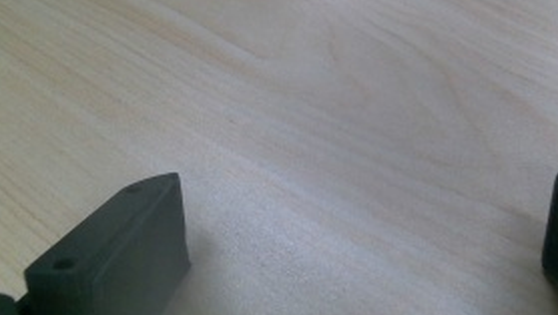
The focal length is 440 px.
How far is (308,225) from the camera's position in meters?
0.104

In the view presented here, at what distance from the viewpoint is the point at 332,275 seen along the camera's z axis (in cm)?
9.8

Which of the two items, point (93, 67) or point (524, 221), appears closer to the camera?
point (524, 221)

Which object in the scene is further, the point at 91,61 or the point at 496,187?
the point at 91,61

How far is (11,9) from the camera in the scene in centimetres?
15.2

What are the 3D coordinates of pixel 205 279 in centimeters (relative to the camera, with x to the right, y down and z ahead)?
(-1.6, 2.8, 10.1)

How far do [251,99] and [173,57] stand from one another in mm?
29

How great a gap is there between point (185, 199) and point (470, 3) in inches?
4.18

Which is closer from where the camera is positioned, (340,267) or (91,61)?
(340,267)

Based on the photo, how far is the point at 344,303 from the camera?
95mm

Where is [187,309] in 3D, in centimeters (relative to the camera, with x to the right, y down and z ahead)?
(-2.0, 3.4, 9.8)

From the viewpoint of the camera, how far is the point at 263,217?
107 mm

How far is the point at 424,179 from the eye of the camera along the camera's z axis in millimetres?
107

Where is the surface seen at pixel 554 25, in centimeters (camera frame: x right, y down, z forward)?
(8.6, -4.1, 12.7)

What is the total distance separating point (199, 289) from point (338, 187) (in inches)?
1.59

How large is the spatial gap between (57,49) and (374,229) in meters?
0.110

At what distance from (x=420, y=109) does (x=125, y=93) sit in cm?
8.3

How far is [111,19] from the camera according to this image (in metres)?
0.145

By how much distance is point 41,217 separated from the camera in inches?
4.46

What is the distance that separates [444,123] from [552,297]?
50 millimetres

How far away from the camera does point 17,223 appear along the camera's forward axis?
4.45 inches
